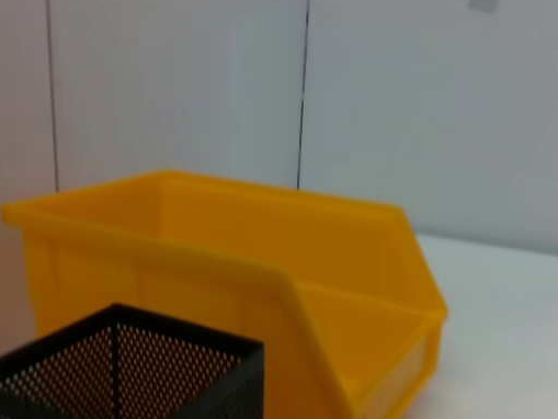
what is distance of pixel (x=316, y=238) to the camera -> 0.414 m
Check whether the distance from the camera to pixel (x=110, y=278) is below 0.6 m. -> yes
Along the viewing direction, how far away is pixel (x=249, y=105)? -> 0.683 m
